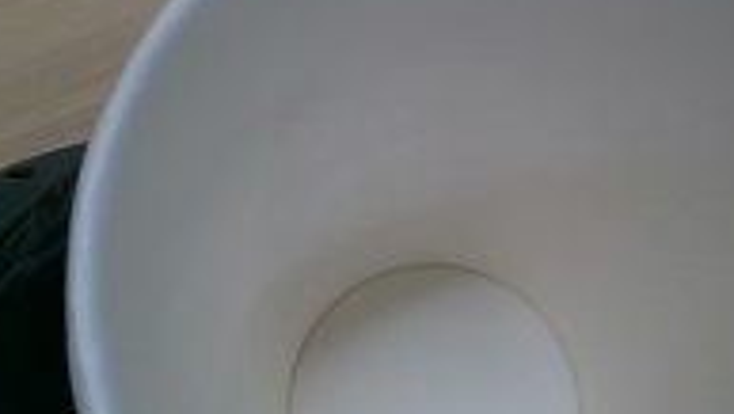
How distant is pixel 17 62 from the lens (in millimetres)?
199

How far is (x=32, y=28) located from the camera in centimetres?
20.2

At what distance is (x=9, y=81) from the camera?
0.20 meters

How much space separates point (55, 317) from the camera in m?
0.08
